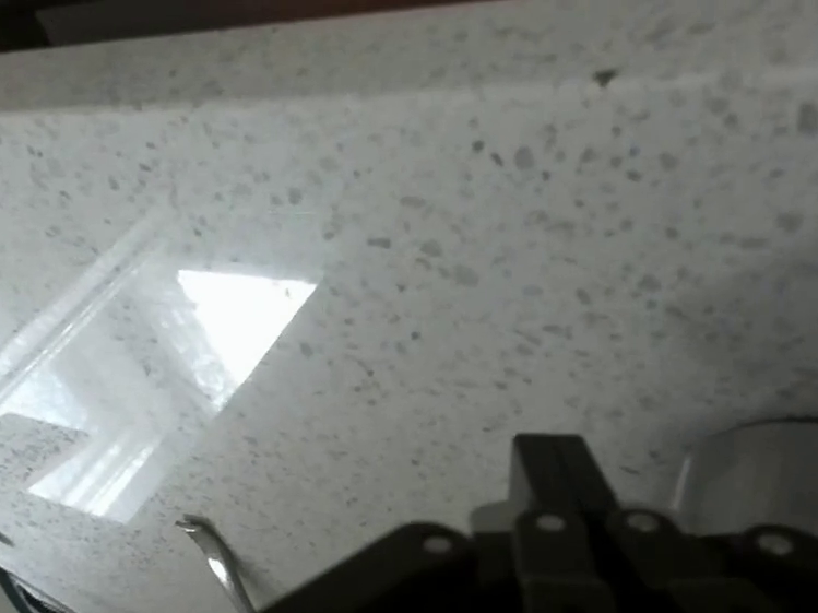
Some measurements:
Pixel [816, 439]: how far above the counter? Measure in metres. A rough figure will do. 0.00 metres
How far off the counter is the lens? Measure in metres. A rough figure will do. 0.12 metres
